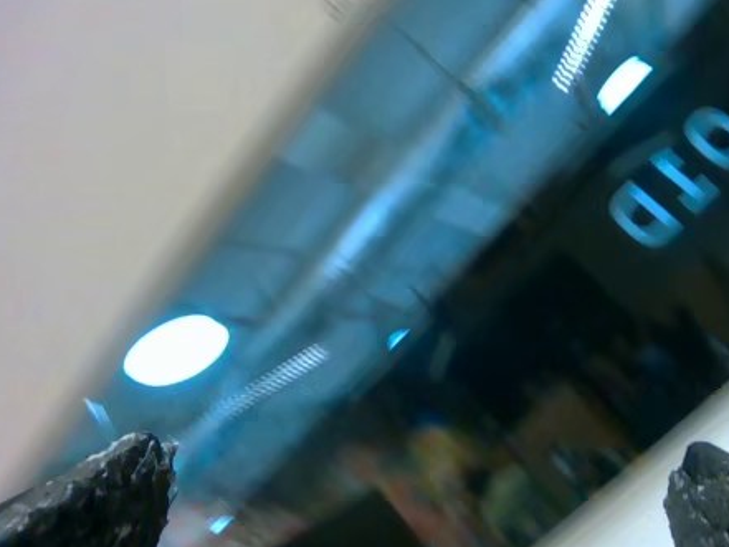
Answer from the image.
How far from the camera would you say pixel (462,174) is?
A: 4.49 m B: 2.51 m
B
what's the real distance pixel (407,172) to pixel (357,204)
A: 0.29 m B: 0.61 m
A
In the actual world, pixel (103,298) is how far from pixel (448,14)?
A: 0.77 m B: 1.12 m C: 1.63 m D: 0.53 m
C
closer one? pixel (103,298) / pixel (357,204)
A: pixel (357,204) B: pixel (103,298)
B
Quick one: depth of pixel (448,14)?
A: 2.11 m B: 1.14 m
A
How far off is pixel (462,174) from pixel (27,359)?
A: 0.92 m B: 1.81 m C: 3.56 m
B
